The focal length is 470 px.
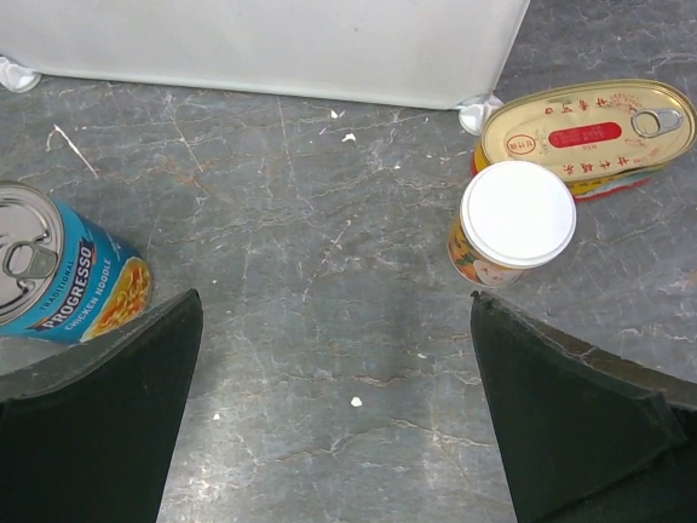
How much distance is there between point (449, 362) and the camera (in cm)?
32.9

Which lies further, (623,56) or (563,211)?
(623,56)

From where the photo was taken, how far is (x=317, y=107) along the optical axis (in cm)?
38.7

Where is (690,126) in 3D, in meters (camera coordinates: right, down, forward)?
(0.232, -0.092, 0.321)

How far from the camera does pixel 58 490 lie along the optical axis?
0.074m

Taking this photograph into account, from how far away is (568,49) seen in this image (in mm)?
389

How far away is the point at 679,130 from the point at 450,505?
11.58 inches

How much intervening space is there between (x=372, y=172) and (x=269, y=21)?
0.426 ft

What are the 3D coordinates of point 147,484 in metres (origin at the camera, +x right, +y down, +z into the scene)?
(-0.046, 0.051, 0.108)

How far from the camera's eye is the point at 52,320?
262 millimetres

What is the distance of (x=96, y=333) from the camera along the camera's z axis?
30.4 cm

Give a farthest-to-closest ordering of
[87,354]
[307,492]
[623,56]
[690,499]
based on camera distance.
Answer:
1. [623,56]
2. [307,492]
3. [87,354]
4. [690,499]

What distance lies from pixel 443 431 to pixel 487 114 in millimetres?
232

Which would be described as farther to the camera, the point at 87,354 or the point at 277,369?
the point at 277,369

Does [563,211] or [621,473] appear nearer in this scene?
[621,473]

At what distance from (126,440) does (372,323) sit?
250 millimetres

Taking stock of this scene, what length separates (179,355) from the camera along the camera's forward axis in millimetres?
129

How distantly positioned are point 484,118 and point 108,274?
0.286 meters

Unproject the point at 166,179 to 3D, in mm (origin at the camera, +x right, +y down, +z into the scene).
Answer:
(-147, -66, 377)

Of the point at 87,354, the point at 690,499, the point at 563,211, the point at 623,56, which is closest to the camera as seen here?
the point at 690,499

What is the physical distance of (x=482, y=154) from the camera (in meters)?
0.327

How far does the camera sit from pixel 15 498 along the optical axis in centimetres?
6.5

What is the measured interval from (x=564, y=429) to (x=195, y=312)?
10.4 cm
